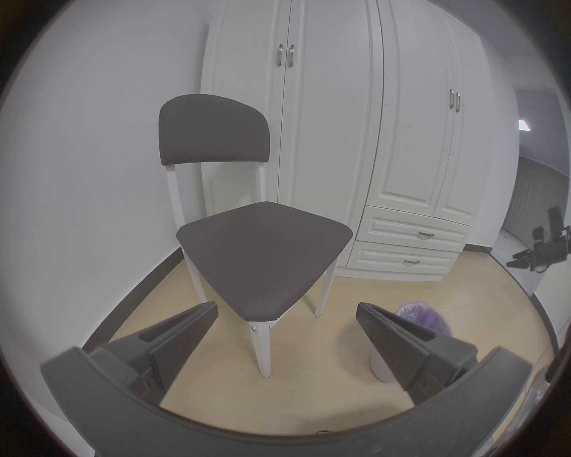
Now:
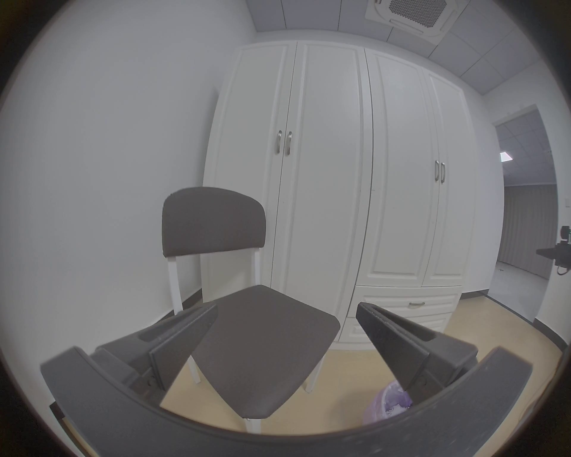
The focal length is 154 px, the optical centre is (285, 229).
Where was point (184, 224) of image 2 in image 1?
[182, 130]
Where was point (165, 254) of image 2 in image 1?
[163, 163]
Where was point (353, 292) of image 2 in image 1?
[363, 212]
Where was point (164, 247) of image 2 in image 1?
[162, 154]
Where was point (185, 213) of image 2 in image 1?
[182, 118]
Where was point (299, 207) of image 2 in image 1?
[305, 119]
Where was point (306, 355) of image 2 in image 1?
[319, 254]
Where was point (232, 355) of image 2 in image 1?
[237, 254]
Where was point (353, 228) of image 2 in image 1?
[363, 142]
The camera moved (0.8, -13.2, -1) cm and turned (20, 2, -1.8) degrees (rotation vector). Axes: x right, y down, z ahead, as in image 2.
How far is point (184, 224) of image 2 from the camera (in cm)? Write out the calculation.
Same point in image 1: (182, 130)
Lens distortion: too large to triangulate
Depth ≈ 37.9 cm
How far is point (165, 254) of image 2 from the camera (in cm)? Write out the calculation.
Same point in image 1: (163, 163)
Lens distortion: too large to triangulate
Depth ≈ 35.1 cm
